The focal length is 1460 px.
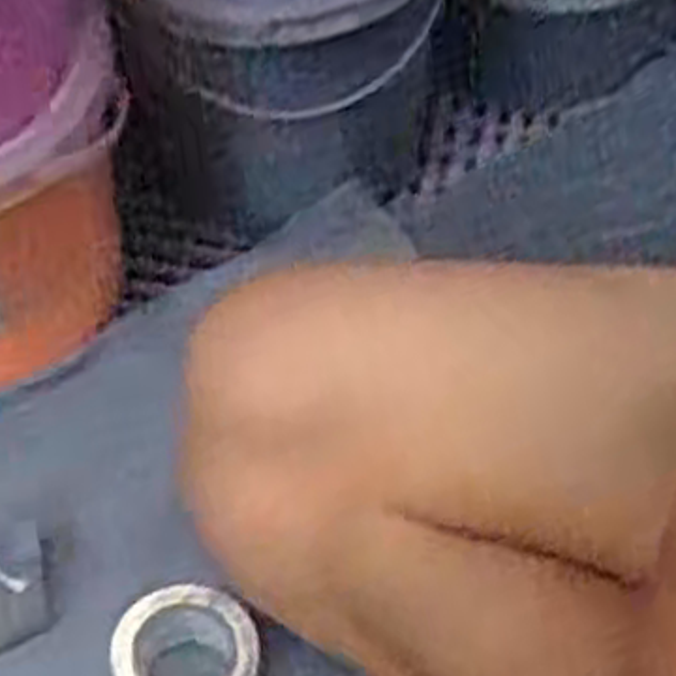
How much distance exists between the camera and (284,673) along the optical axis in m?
0.591

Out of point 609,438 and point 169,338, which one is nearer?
point 609,438

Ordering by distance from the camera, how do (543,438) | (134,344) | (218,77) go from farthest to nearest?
(134,344) > (218,77) > (543,438)

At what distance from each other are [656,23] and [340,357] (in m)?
0.355

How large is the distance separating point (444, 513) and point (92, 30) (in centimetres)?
23.9

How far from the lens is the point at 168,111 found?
2.055 ft

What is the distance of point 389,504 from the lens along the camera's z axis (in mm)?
503

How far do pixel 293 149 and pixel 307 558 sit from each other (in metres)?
0.228

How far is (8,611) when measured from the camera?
605mm

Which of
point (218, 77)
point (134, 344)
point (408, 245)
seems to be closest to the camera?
point (218, 77)

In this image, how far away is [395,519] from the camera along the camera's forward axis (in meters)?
0.503

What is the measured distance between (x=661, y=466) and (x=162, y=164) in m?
0.272

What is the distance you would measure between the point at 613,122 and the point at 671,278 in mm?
279

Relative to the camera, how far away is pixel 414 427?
0.507 meters

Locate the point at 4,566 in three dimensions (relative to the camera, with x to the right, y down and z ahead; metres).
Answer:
(-0.140, 0.095, 0.603)

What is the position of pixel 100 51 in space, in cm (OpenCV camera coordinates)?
(-9.3, -11.0, 58.4)

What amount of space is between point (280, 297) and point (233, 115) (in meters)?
0.136

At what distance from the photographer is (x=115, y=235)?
0.641m

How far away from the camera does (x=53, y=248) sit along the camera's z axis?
613 millimetres

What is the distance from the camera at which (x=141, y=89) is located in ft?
1.986

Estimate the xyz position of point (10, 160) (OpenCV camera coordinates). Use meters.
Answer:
(-0.122, -0.065, 0.552)
